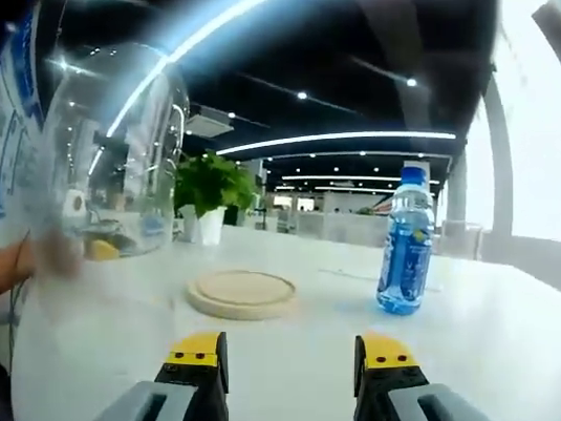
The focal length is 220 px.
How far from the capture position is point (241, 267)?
1.565ft

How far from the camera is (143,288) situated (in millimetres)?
275

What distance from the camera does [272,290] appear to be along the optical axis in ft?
0.979

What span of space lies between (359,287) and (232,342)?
0.280 m

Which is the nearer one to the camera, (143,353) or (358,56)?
(143,353)

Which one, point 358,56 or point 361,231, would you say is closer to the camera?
point 361,231

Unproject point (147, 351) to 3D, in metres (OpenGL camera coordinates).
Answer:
(-0.118, -0.118, -0.138)

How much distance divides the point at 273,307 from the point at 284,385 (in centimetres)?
12.6

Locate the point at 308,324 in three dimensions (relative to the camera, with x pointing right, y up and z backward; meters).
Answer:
(0.032, -0.132, -0.231)

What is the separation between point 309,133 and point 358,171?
1.448m

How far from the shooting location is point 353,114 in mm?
3423

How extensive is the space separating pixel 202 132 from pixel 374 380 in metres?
4.691

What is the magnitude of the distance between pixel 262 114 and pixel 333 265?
3705mm

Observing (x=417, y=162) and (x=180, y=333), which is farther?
(x=417, y=162)

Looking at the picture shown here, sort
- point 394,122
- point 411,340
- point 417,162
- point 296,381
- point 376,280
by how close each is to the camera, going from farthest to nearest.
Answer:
point 417,162 → point 394,122 → point 376,280 → point 411,340 → point 296,381

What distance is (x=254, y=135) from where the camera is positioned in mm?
4468

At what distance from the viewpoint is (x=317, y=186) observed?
4.845 metres

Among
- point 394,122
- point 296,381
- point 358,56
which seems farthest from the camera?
point 394,122

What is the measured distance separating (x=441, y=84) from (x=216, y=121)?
372.0cm

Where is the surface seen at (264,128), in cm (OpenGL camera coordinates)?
(-32.0, 162.1, -418.1)

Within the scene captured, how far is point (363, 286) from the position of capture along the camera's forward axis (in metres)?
0.387

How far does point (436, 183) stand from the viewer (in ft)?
14.046

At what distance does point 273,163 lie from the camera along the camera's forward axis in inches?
198.26
